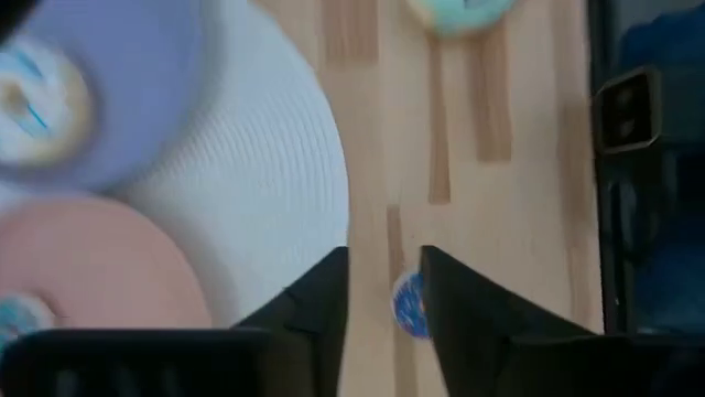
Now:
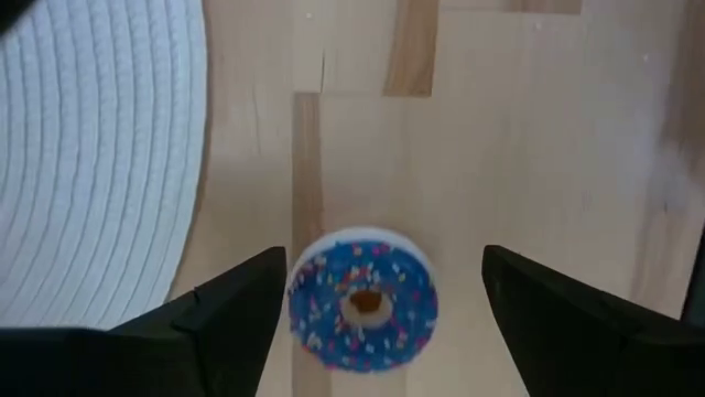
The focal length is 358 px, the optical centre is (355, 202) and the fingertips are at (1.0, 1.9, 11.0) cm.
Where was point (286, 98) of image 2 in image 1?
[384, 208]
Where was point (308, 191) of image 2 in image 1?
[396, 250]
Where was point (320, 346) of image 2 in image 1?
[412, 324]
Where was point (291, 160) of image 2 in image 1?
[387, 235]
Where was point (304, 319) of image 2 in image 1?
[403, 311]
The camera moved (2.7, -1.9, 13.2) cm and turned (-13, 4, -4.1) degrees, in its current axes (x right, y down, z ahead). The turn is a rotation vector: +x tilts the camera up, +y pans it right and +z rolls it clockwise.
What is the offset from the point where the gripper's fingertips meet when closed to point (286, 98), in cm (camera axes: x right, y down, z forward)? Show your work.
In image 1: (384, 208)
Lens distortion: small
Without the rotation = (384, 208) rotated by (13, -4, 4.1) degrees = (362, 127)
Parallax in x = 362 - 286 = 76 px
Pixels from centre = 362 - 355 = 7 px
Depth = (focal length · move right - pixels from centre · move ahead) / parallax = (358 · 2.7 - 7 · 13.2) / 76 = (966.6 - 92.4) / 76 = 874.2 / 76 = 11.5 cm
Right of the camera = (x - centre x) · depth / focal length = (286 - 355) · 11.5 / 358 = -2.2 cm
Down from the camera = (y - centre y) · depth / focal length = (98 - 202) · 11.5 / 358 = -3.3 cm
From the fingertips = (right, down, depth) - fingertips = (-2.2, -3.3, 11.5) - (1.0, 1.9, 11.0) = (-3.2, -5.2, 0.5) cm
Would the fingertips close on that exact spot? no
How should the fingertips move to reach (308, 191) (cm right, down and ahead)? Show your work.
In image 1: (396, 250)
Lens distortion: small
Without the rotation = (396, 250) rotated by (13, -4, 4.1) degrees = (370, 170)
Parallax in x = 370 - 308 = 62 px
Pixels from centre = 370 - 355 = 15 px
Depth = (focal length · move right - pixels from centre · move ahead) / parallax = (358 · 2.7 - 15 · 13.2) / 62 = (966.6 - 198) / 62 = 768.6 / 62 = 12.4 cm
Right of the camera = (x - centre x) · depth / focal length = (308 - 355) · 12.4 / 358 = -1.6 cm
Down from the camera = (y - centre y) · depth / focal length = (191 - 202) · 12.4 / 358 = -0.4 cm
From the fingertips = (right, down, depth) - fingertips = (-1.6, -0.4, 12.4) - (1.0, 1.9, 11.0) = (-2.6, -2.3, 1.4) cm
Would the fingertips close on that exact spot? no
